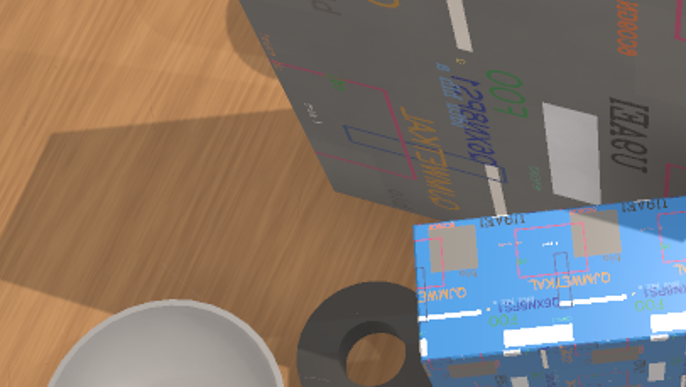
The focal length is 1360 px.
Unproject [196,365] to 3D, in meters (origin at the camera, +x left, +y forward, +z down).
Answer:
(0.070, 0.664, 0.083)

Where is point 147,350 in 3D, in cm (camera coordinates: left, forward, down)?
(9.3, 66.5, 7.6)

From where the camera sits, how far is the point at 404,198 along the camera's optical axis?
2.179 ft

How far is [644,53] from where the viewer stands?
0.45 meters

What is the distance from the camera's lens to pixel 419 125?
1.887ft

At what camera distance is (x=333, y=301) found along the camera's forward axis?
649mm

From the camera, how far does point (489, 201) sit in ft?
2.06

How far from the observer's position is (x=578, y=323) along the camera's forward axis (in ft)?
1.56

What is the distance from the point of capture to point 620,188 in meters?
0.56

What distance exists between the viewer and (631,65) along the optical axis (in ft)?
1.51

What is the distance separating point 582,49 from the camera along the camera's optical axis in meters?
0.46
